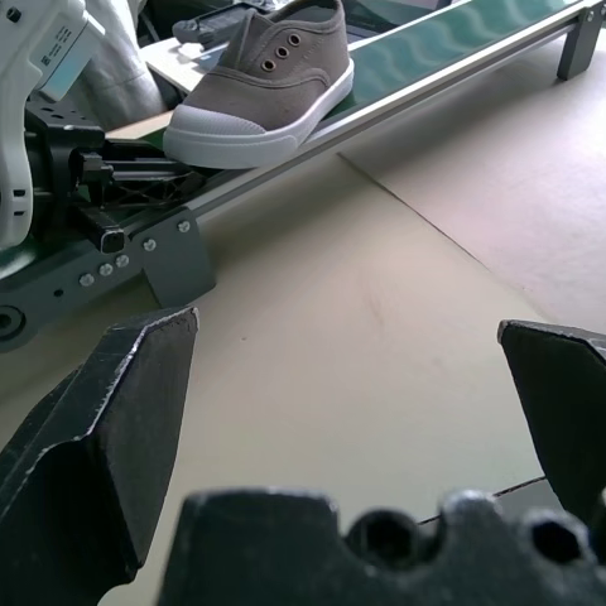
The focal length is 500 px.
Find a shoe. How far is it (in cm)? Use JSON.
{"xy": [265, 90], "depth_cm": 28.2}
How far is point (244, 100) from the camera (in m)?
0.28
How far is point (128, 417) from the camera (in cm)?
6.6
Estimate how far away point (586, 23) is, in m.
0.43
